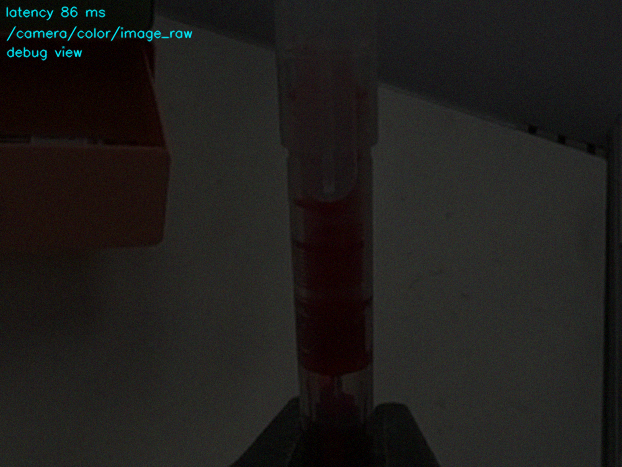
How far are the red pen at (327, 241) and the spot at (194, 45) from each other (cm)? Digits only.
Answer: 66.4
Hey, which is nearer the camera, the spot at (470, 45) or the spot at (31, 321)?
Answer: spot at (31, 321)
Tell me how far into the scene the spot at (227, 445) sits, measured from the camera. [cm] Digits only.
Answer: 44.2
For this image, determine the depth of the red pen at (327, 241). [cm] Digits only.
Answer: 9.5
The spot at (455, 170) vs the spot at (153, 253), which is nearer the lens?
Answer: spot at (153, 253)
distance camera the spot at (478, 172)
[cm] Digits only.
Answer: 67.1
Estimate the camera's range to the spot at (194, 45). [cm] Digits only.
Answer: 73.1
